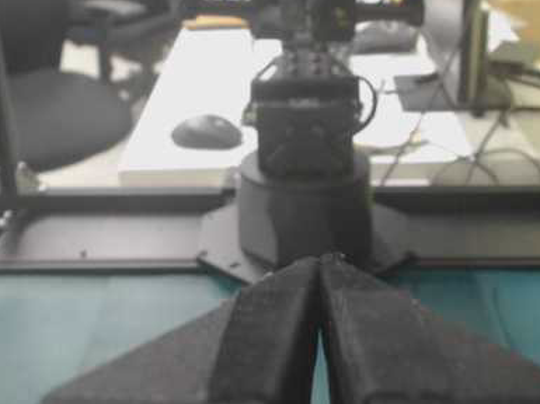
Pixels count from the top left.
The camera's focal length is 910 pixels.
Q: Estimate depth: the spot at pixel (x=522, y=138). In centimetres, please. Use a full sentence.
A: The spot at pixel (x=522, y=138) has a depth from the camera of 120.5 cm.
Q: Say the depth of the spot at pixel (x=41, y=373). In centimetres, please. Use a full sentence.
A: The estimated depth of the spot at pixel (x=41, y=373) from the camera is 66.2 cm.
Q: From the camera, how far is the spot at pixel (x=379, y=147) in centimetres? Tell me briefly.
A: The depth of the spot at pixel (x=379, y=147) is 114.0 cm.
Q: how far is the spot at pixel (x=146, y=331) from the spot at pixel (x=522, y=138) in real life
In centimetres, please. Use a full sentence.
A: The real-world distance between the spot at pixel (x=522, y=138) and the spot at pixel (x=146, y=331) is approximately 68.2 cm.
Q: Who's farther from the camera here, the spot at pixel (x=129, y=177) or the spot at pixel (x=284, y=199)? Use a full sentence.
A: Given the spot at pixel (x=129, y=177) and the spot at pixel (x=284, y=199), the farther one from the lens is the spot at pixel (x=129, y=177).
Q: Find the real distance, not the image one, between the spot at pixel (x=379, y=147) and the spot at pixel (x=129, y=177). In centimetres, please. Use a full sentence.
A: Taking depth into account, the spot at pixel (x=379, y=147) and the spot at pixel (x=129, y=177) are 31.3 cm apart.
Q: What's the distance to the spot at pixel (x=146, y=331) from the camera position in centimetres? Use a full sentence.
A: The z-distance from the camera to the spot at pixel (x=146, y=331) is 70.9 cm.
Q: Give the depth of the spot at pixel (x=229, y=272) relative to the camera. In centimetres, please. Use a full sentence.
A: The spot at pixel (x=229, y=272) is at a depth of 76.1 cm.
